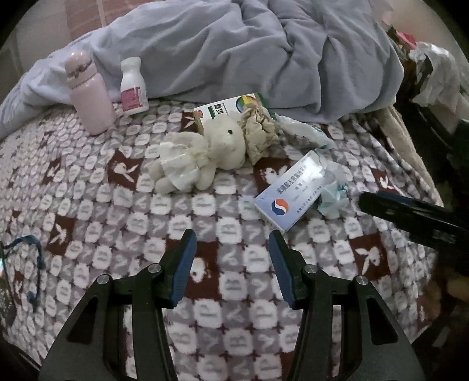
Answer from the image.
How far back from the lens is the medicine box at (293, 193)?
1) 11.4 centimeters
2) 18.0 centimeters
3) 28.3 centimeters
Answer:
2
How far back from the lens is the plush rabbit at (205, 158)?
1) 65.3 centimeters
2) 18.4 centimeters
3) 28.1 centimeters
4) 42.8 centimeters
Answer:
2
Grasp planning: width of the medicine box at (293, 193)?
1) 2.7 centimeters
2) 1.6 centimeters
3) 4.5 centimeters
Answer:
3
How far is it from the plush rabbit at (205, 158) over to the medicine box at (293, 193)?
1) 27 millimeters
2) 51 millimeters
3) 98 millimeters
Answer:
3
